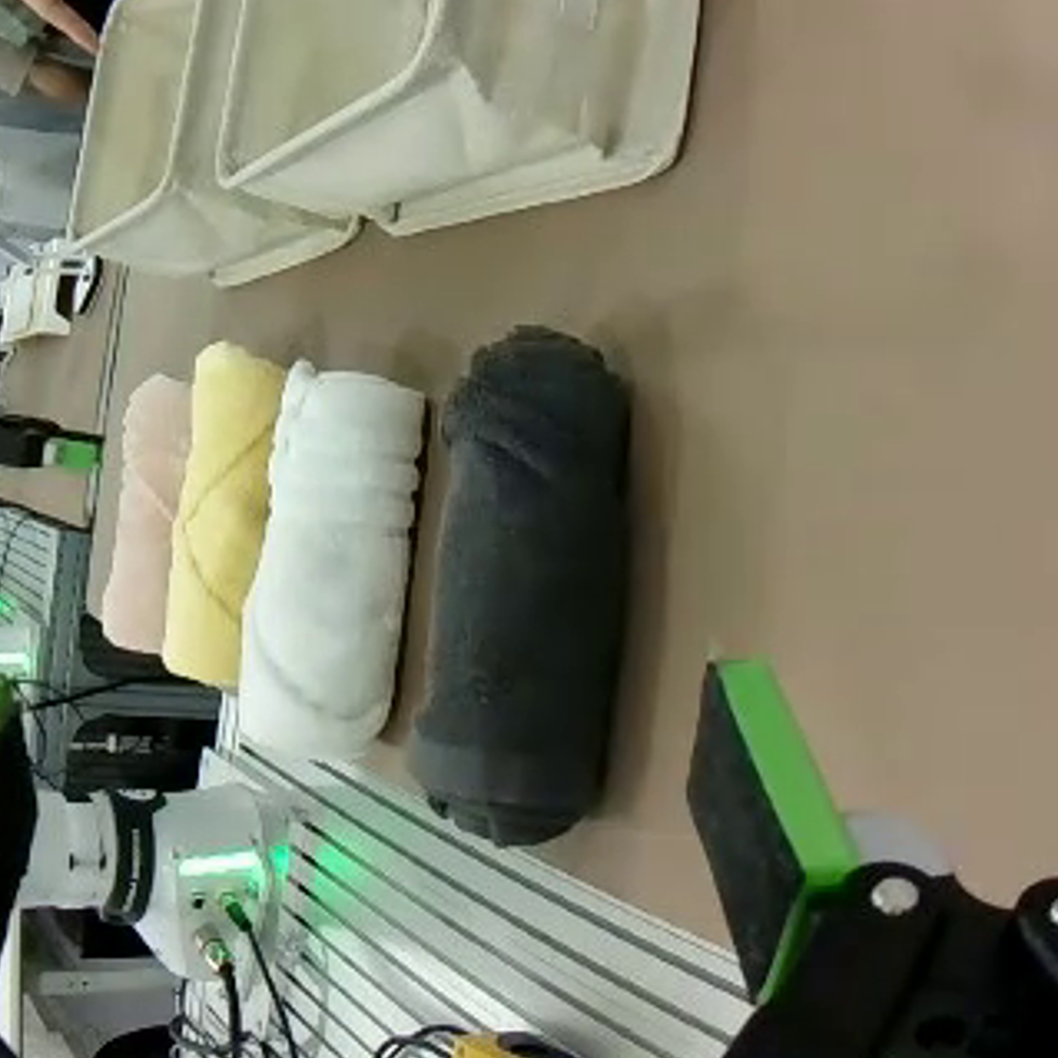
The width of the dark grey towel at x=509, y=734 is 0.078 metres.
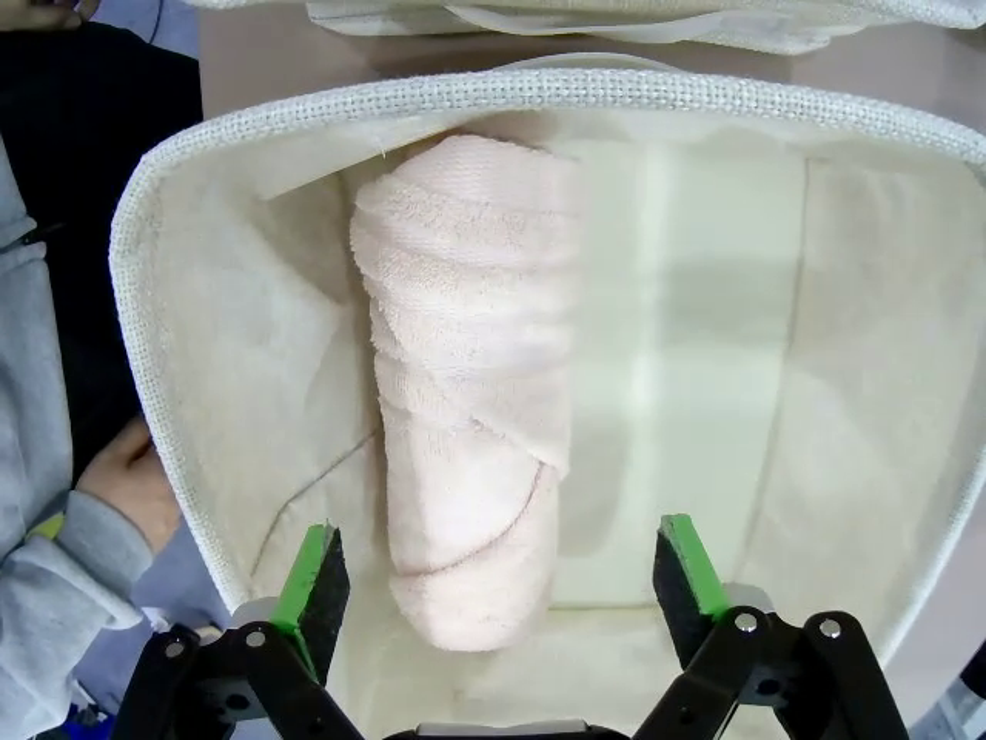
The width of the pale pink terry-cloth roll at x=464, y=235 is 0.068 metres.
